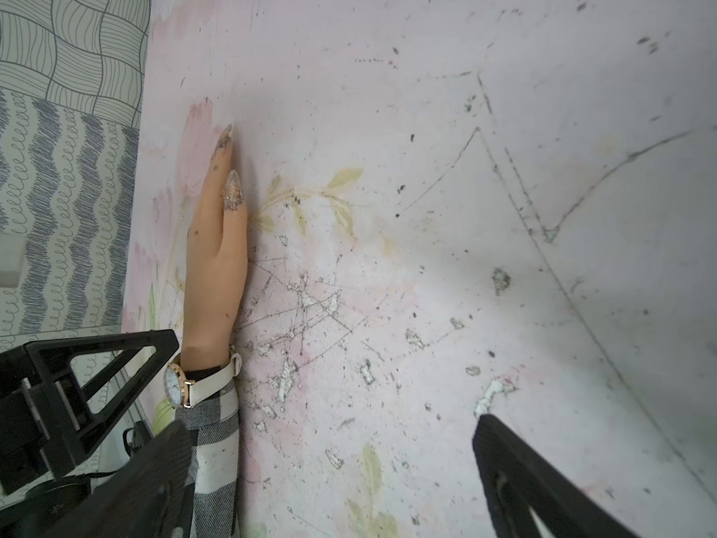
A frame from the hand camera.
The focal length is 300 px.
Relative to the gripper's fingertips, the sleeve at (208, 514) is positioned 9.7 cm left, 18.8 cm down and 6.9 cm forward.
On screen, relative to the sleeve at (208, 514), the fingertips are higher.
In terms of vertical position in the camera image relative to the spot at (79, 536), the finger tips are further up.
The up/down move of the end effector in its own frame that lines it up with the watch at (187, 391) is 9.3 cm down.
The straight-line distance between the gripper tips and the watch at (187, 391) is 17.3 cm.
